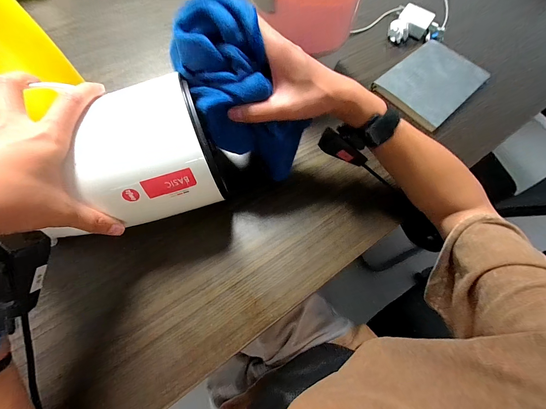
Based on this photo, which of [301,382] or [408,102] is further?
[408,102]

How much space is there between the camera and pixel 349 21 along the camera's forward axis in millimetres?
377

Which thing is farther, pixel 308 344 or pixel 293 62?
pixel 308 344

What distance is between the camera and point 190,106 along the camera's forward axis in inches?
9.15

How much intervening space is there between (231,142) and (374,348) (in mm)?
364

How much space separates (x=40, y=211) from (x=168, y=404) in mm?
240

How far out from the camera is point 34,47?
0.966 ft

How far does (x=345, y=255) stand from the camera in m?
0.35

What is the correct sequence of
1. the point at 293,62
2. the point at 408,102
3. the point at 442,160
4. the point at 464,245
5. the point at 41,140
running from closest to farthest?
the point at 41,140 < the point at 293,62 < the point at 464,245 < the point at 442,160 < the point at 408,102

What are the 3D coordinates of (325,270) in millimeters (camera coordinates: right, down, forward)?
(73, 92, 338)

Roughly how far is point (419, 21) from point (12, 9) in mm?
682

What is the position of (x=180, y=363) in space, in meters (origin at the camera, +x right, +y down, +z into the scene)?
(-0.108, 0.186, 0.282)

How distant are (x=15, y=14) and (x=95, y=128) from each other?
19.0cm

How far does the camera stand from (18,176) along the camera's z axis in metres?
0.17

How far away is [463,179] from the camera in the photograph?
30.7cm

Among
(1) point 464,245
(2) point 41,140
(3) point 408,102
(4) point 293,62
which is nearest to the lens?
(2) point 41,140

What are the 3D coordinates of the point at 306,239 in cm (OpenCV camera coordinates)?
(4.8, 5.1, 35.1)

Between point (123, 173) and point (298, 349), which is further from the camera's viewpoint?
point (298, 349)

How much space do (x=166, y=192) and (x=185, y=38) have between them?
0.480 feet

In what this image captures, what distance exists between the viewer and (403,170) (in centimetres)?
32.7

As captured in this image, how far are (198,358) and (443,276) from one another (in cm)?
32.5

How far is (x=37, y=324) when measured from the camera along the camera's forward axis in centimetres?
28.4

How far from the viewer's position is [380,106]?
0.925ft
